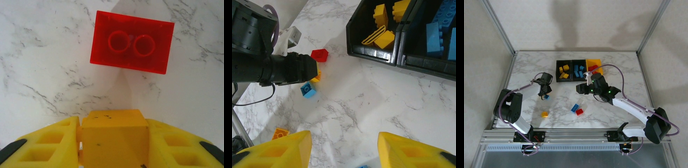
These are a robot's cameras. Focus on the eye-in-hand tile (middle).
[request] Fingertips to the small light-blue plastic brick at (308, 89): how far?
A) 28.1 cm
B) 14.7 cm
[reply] A
